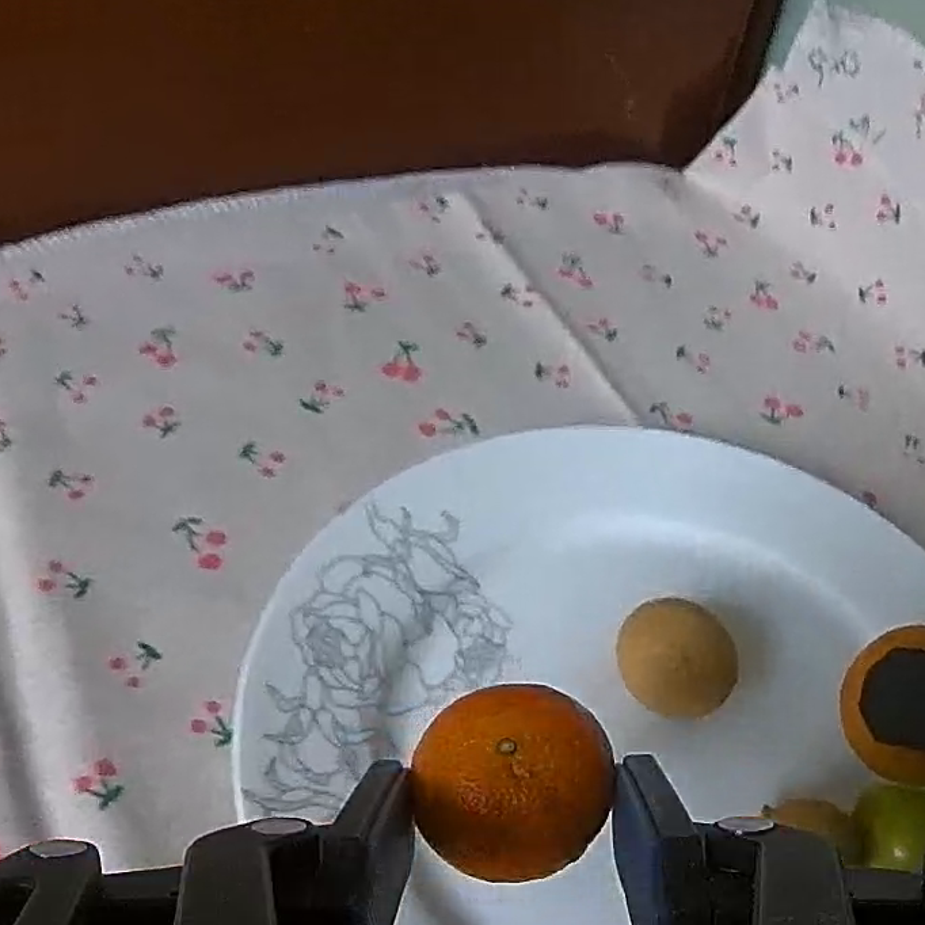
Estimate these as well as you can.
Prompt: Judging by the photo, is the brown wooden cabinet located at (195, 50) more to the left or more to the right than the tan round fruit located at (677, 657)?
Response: left

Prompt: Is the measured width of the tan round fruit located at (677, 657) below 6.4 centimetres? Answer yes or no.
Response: yes

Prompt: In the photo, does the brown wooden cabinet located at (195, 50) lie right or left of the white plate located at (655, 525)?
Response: left

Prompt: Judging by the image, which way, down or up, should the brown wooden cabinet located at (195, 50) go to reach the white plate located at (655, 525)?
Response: down

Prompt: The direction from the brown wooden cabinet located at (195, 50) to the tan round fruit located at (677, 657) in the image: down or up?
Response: down

